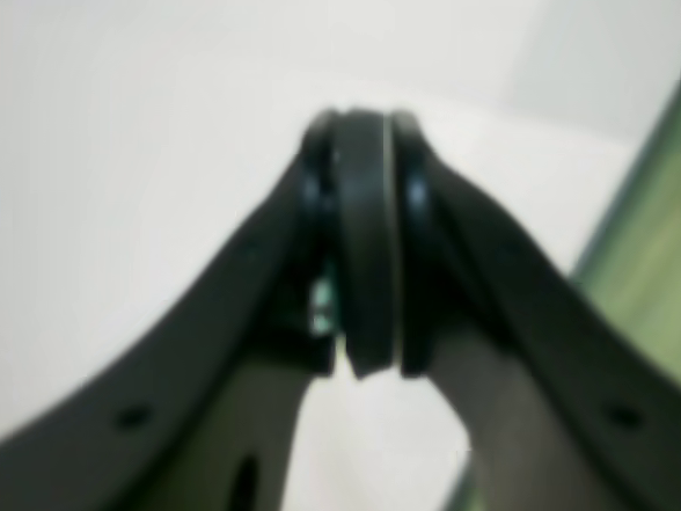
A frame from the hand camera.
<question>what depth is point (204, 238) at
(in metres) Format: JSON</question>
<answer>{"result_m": 0.210}</answer>
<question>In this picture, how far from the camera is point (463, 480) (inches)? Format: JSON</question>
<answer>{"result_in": 12.5}</answer>
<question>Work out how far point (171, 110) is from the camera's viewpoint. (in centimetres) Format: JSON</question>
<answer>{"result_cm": 19.2}</answer>
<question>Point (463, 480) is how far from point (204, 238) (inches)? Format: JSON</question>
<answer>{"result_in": 7.4}</answer>
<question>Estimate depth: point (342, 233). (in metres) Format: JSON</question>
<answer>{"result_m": 0.094}</answer>
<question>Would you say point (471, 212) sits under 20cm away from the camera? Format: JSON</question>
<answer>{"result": true}</answer>
